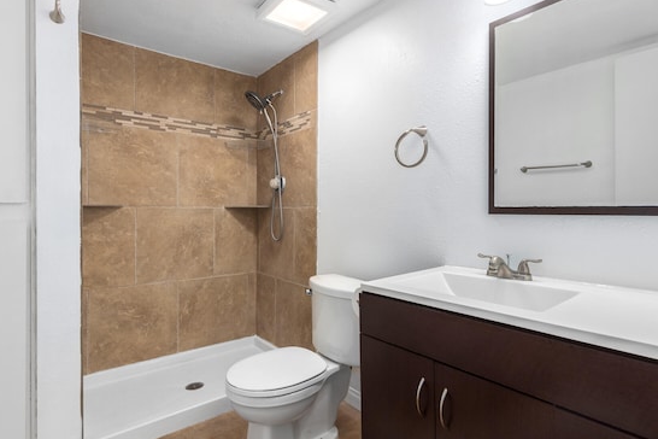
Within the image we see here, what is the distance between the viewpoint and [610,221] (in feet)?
3.50

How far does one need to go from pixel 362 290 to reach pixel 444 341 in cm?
36

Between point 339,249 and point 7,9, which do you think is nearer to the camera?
point 7,9

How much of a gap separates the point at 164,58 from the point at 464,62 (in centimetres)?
209

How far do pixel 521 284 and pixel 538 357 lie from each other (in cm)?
43

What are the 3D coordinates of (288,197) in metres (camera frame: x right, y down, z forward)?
(-0.28, -0.16, 2.55)

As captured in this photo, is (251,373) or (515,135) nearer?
(515,135)

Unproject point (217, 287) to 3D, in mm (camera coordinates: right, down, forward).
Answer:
(-854, 524, 2786)

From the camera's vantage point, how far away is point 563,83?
1.16 meters

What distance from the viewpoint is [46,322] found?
4.98ft

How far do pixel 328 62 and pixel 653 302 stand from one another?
1937mm

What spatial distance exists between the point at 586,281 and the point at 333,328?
109 cm

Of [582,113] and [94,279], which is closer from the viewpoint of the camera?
[582,113]

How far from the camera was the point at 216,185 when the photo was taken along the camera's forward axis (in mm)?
2762

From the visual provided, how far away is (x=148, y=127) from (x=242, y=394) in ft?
6.23

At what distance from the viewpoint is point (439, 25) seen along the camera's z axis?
154 cm

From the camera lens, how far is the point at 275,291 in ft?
8.88

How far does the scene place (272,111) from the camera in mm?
2683

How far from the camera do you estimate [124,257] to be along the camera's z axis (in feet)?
7.96

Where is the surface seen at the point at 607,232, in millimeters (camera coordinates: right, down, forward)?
(892, 40, 1073)

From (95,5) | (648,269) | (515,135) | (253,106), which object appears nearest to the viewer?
(648,269)

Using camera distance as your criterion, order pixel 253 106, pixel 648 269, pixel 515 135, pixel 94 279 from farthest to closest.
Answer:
1. pixel 253 106
2. pixel 94 279
3. pixel 515 135
4. pixel 648 269

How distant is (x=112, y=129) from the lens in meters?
2.35
